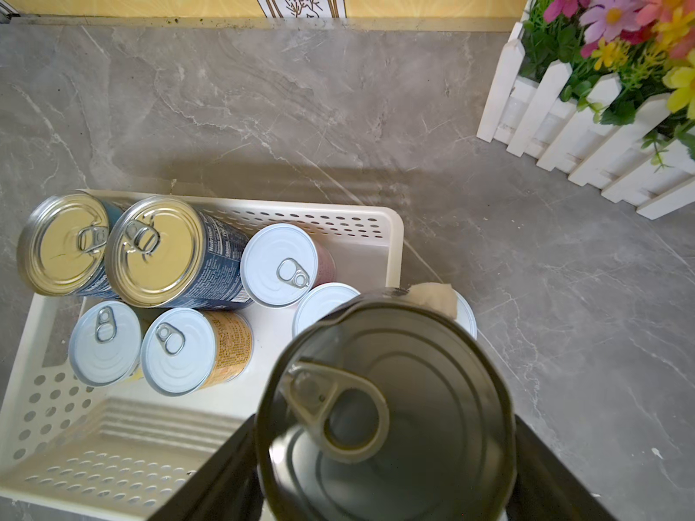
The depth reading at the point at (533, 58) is 22.1 cm.
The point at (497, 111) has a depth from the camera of 27.7 cm.
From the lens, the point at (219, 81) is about 42.0 cm away.
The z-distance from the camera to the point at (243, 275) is 28.9 cm.
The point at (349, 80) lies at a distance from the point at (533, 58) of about 22.2 cm.
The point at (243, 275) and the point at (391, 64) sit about 30.0 cm from each other.
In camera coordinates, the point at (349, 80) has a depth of 37.8 cm.
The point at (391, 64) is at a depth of 36.9 cm.
